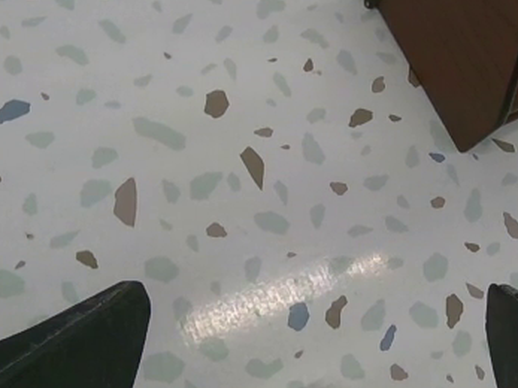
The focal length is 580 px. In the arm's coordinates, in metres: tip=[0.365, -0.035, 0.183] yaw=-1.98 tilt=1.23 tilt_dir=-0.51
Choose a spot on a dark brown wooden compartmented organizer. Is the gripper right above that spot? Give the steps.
Dark brown wooden compartmented organizer: at (497, 23)
Spot straight below the gripper: (239, 363)
Error right in the picture ≈ 0.120 m
Error up in the picture ≈ 0.173 m
Picture right, in the arm's axes = (cos(yaw), sin(yaw)) = (cos(-1.98), sin(-1.98)) = (-0.398, -0.917)
Picture up, in the arm's axes = (-sin(yaw), cos(yaw)) = (0.917, -0.398)
Move = error right × picture right + error up × picture up = 0.120 × (-0.398, -0.917) + 0.173 × (0.917, -0.398) = (0.111, -0.179) m
New position = tip + move = (0.365, -0.035) + (0.111, -0.179) = (0.476, -0.214) m
Distance to move = √(0.111² + (-0.179)²) = 0.211 m
Lined up (within 0.02 m)? 0.211 ≥ 0.02, so no
